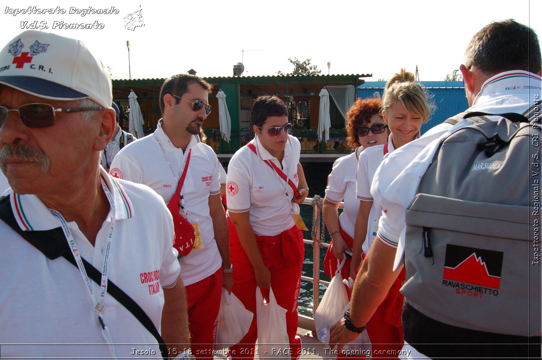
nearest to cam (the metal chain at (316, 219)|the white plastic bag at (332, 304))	white plastic bag
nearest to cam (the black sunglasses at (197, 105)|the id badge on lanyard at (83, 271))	id badge on lanyard
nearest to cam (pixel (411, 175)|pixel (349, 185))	pixel (411, 175)
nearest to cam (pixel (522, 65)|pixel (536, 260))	pixel (536, 260)
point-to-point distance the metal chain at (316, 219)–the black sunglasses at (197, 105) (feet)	2.4
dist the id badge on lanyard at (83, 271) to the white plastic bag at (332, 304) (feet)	3.2
